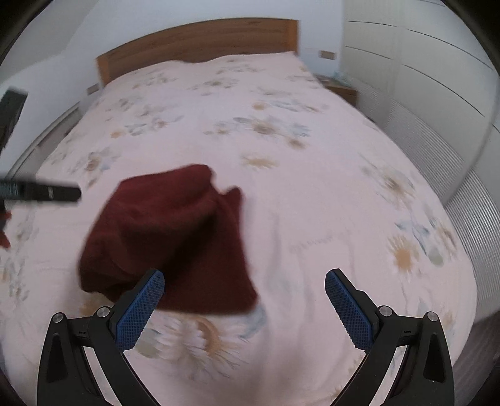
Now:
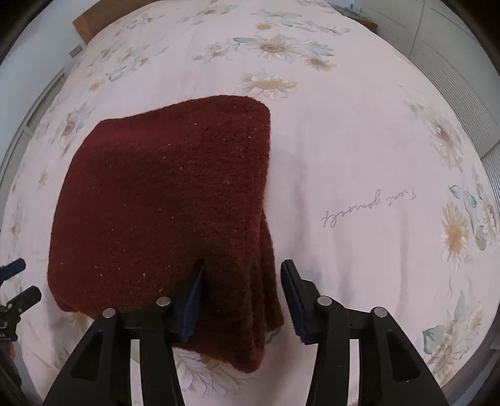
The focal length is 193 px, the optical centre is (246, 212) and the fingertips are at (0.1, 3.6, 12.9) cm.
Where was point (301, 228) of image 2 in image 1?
[276, 257]
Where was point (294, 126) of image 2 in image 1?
[275, 192]
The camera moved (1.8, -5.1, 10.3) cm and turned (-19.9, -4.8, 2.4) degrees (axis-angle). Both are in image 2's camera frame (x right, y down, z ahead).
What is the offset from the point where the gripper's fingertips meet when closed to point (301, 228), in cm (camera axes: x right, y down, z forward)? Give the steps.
Same point in image 1: (276, 257)
Lens distortion: small
With the camera's turn undone = (276, 257) rotated by (19.9, 4.8, -2.4) degrees = (293, 188)
Shift in y = 188 − 228 = -40 px
Pixels from centre = 188 − 212 = -24 px
Depth = (focal length × move down − pixels from centre × move ahead) / shift = (193 × (-5.1) − (-24) × 10.3) / (-40) = (-984.3 − (-247.2)) / (-40) = -737.1 / (-40) = 18.4 cm
Right of the camera ≈ 5.4 cm
Down from the camera ≈ 1.6 cm
Offset = (right, down, depth) − fingertips = (5.4, 1.6, 18.4) − (0.1, 3.6, 12.9) = (5.3, -2.0, 5.5) cm
Between the fingers? no
